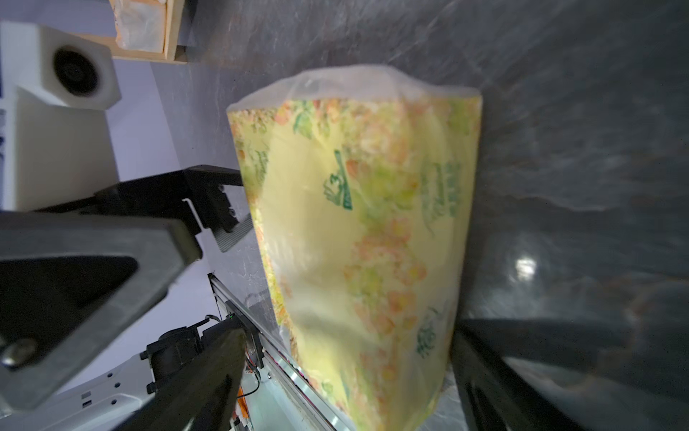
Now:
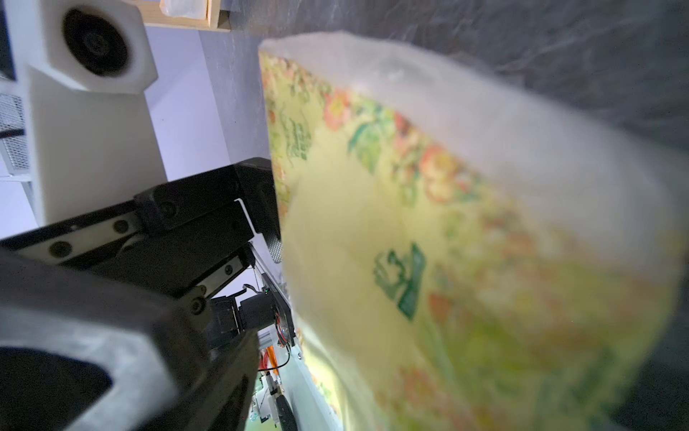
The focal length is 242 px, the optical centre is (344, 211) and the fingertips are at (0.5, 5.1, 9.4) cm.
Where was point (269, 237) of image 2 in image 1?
[218, 231]
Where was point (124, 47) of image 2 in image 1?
[95, 75]
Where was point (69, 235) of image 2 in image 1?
[49, 213]
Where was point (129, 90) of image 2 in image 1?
[96, 107]
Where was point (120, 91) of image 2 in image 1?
[89, 107]
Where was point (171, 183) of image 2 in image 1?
[130, 182]
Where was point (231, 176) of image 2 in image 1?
[181, 180]
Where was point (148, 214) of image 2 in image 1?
[110, 206]
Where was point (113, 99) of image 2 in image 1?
[81, 114]
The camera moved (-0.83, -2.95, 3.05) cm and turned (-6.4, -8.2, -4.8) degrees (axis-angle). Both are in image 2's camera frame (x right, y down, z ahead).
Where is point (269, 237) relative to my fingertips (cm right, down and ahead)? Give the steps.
Match in image 1: (218, 231)
Lens distortion: small
With the camera's turn undone = (218, 231) rotated by (6.4, 8.2, 4.8) degrees = (259, 195)
Disparity in y = 195 - 237 = -42 px
Pixels from centre = 195 - 211 = -16 px
Depth = (focal length * move down - pixels from centre * move ahead) / disparity = (242 * (-2.95) - (-16) * 3.05) / (-42) = (-713.9 - (-48.8)) / (-42) = -665.1 / (-42) = 15.8 cm
Right of the camera = (x - centre x) * depth / focal length = (269 - 344) * 15.8 / 242 = -4.9 cm
Down from the camera = (y - centre y) * depth / focal length = (237 - 211) * 15.8 / 242 = 1.7 cm
Offset = (right, down, depth) - fingertips = (-4.9, 1.7, 15.8) - (0.5, 5.1, 9.4) = (-5.4, -3.4, 6.4) cm
Between the fingers? no
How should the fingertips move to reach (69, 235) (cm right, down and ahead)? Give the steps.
Match in image 1: (49, 213)
Lens distortion: small
With the camera's turn undone = (49, 213) rotated by (6.4, 8.2, 4.8) degrees = (122, 167)
Disparity in y = 167 - 235 = -68 px
Pixels from centre = 167 - 211 = -44 px
Depth = (focal length * move down - pixels from centre * move ahead) / disparity = (242 * (-2.95) - (-44) * 3.05) / (-68) = (-713.9 - (-134.2)) / (-68) = -579.7 / (-68) = 8.5 cm
Right of the camera = (x - centre x) * depth / focal length = (69 - 344) * 8.5 / 242 = -9.7 cm
Down from the camera = (y - centre y) * depth / focal length = (235 - 211) * 8.5 / 242 = 0.8 cm
Offset = (right, down, depth) - fingertips = (-9.7, 0.8, 8.5) - (0.5, 5.1, 9.4) = (-10.2, -4.3, -0.9) cm
Between the fingers? no
